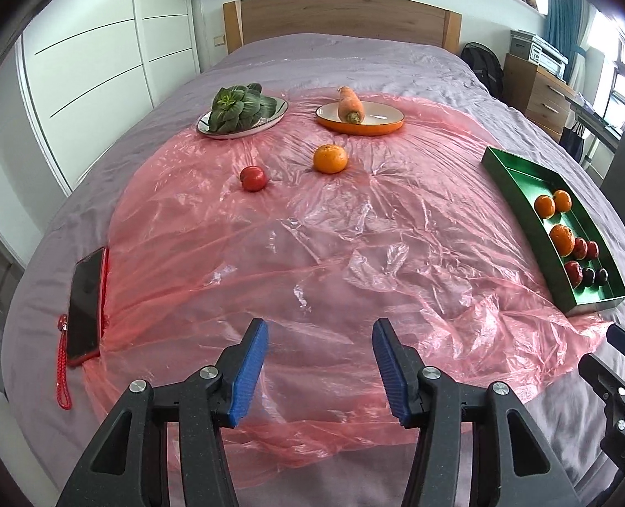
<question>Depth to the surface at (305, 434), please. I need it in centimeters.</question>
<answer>13.0cm.</answer>
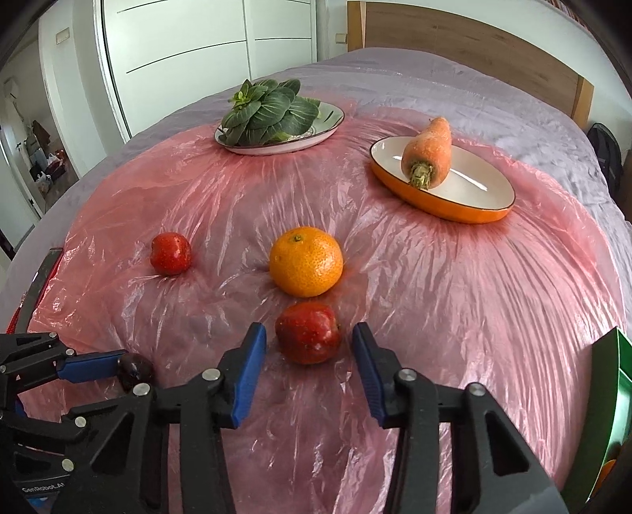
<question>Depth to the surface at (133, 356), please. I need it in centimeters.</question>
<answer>11.2cm.</answer>
